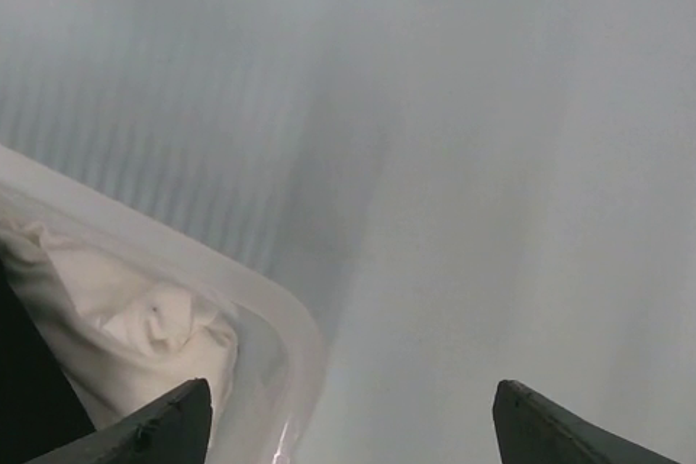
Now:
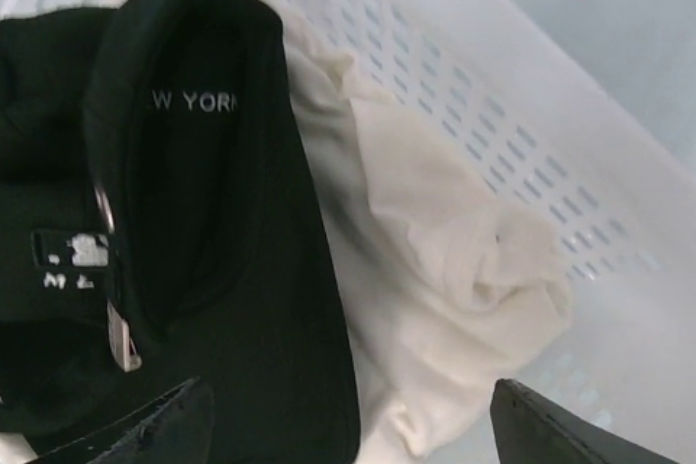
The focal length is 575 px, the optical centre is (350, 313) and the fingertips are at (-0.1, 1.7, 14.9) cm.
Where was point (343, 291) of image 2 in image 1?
[75, 375]
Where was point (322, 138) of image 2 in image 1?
[39, 280]
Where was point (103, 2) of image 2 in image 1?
out of view
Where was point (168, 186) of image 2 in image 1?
out of view
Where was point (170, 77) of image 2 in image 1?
out of view
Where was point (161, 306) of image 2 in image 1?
out of view
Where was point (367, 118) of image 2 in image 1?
[61, 261]
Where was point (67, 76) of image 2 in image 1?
out of view
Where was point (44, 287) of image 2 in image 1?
out of view
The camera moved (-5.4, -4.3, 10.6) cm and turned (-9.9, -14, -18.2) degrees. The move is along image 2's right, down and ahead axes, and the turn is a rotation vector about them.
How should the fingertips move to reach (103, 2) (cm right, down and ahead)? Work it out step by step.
Match in image 1: out of view, so can't triangulate
Estimated depth ≈ 24.0 cm
Right of the camera = (x - centre x) × depth / focal length = (103 - 350) × 24.0 / 575 = -10.3 cm
Down from the camera = (y - centre y) × depth / focal length = (2 - 313) × 24.0 / 575 = -13.0 cm
Offset = (right, down, depth) - fingertips = (-10.3, -13.0, 24.0) - (-0.1, 1.7, 14.9) = (-10.2, -14.7, 9.1) cm
Would closing now pinch that exact spot? no
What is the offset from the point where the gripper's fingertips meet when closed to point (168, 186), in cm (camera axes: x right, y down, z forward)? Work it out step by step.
Match in image 1: out of view, so can't triangulate
Estimated depth ≈ 17.8 cm
Right of the camera = (x - centre x) × depth / focal length = (168 - 350) × 17.8 / 575 = -5.6 cm
Down from the camera = (y - centre y) × depth / focal length = (186 - 313) × 17.8 / 575 = -3.9 cm
Offset = (right, down, depth) - fingertips = (-5.6, -3.9, 17.8) - (-0.1, 1.7, 14.9) = (-5.5, -5.6, 2.9) cm
Would closing now pinch that exact spot? no
